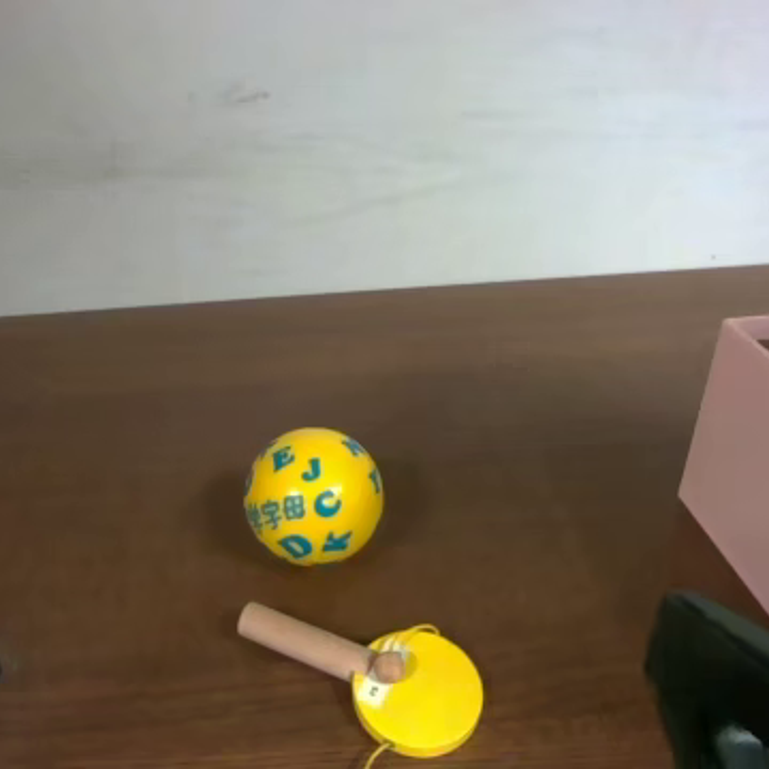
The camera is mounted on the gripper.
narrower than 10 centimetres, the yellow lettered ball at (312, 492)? yes
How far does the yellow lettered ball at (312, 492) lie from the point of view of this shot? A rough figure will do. roughly 30 centimetres
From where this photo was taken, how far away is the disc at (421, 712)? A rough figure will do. roughly 26 centimetres
